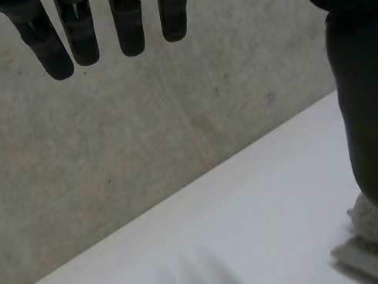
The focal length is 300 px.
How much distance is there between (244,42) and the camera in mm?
713

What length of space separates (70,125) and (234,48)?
403 millimetres

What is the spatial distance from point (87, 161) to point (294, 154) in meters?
0.405

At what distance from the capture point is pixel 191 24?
67.5 cm

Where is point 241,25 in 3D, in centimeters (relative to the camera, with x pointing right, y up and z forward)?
(12.1, 27.0, 70.9)

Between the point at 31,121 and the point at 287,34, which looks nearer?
the point at 31,121

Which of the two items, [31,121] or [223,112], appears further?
[223,112]

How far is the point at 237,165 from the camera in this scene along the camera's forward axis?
24.87 inches

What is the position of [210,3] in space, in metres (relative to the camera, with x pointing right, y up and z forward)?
(0.048, 0.310, 0.685)

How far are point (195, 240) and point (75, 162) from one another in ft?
1.065

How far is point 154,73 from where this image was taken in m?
0.657

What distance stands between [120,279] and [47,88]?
1.285 ft

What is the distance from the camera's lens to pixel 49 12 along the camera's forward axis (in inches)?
23.45

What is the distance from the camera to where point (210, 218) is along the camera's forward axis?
465mm

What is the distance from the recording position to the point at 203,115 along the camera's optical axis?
0.694 meters

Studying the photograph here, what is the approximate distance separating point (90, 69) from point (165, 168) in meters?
0.263

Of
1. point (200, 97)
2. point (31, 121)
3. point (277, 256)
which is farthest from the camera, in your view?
point (200, 97)

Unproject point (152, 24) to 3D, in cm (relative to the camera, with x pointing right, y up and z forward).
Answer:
(-7.9, 25.1, 65.0)

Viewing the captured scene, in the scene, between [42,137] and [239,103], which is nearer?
[42,137]

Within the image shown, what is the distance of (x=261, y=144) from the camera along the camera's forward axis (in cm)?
68.8

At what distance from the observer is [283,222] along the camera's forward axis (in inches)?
14.20

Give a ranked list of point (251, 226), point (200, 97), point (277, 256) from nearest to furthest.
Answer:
point (277, 256), point (251, 226), point (200, 97)

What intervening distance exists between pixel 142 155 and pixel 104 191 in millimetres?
111
